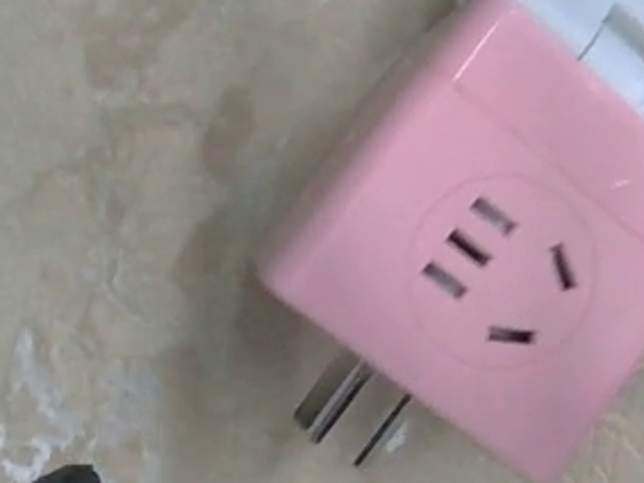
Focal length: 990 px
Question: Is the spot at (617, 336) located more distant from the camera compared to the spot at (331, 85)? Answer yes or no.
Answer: no

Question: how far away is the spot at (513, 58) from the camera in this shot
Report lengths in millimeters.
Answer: 154 millimeters

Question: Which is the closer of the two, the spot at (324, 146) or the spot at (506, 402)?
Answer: the spot at (506, 402)

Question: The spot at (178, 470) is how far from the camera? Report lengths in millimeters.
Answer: 213 millimeters

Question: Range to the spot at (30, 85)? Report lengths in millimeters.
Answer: 206 millimeters

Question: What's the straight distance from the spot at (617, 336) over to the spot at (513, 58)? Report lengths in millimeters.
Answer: 48 millimeters

